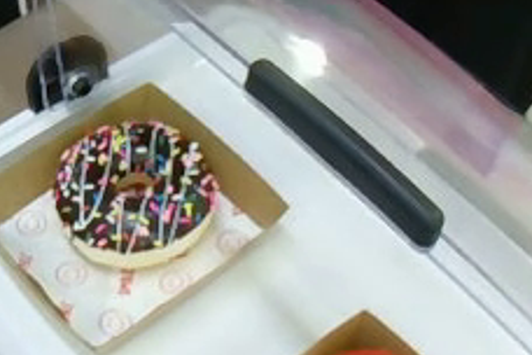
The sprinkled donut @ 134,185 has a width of 89 millimetres.
